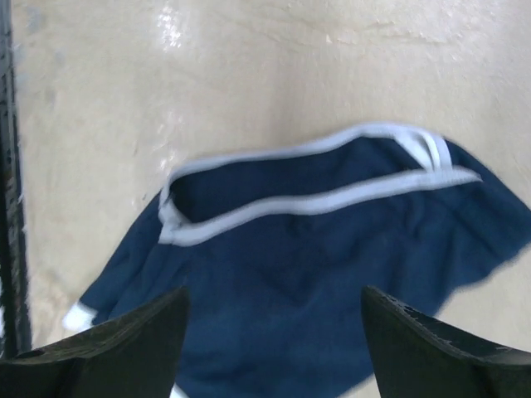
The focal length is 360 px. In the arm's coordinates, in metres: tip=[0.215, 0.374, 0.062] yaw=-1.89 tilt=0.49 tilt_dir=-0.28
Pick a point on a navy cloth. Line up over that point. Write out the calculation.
Navy cloth: at (274, 275)
Where the gripper would land: (275, 248)
Error right in the picture ≈ 0.000 m
Error up in the picture ≈ -0.015 m
Picture right, in the arm's axes = (cos(yaw), sin(yaw)) = (cos(-1.89), sin(-1.89)) = (-0.314, -0.949)
Picture up, in the arm's axes = (-sin(yaw), cos(yaw)) = (0.949, -0.314)
Move = error right * picture right + error up * picture up = 0.000 * (-0.314, -0.949) + (-0.015) * (0.949, -0.314) = (-0.014, 0.005) m
Target = tip + move = (0.215, 0.374) + (-0.014, 0.005) = (0.201, 0.379) m
Length of the move = sqrt((-0.014)^2 + 0.005^2) = 0.015 m
Lined up to begin with (within 0.02 m)? 0.015 < 0.02, so yes
